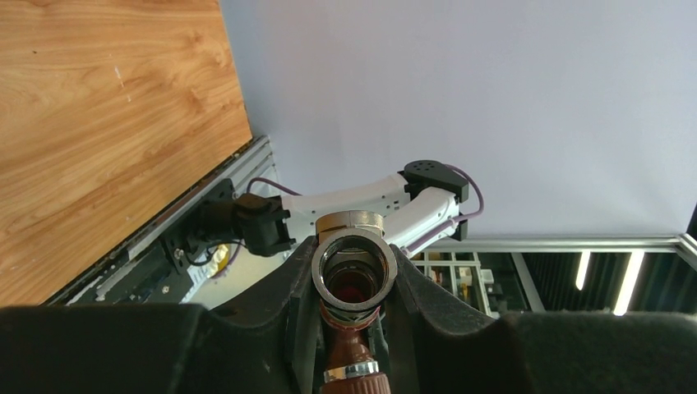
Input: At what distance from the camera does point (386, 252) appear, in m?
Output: The camera is 0.116 metres from point (386, 252).
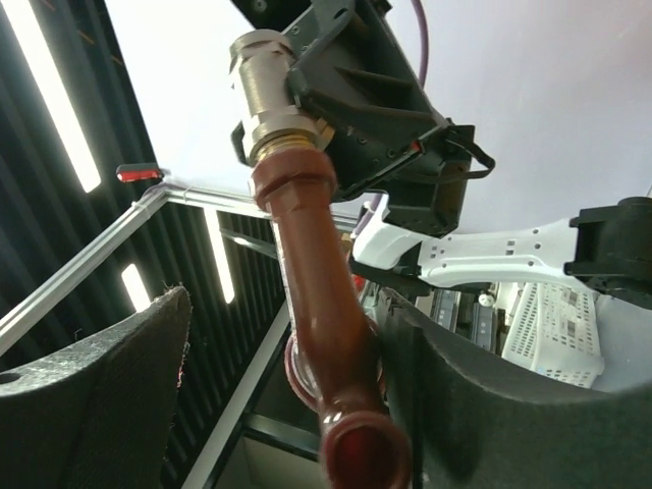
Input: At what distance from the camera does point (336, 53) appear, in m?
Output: The camera is 0.177 metres from point (336, 53).
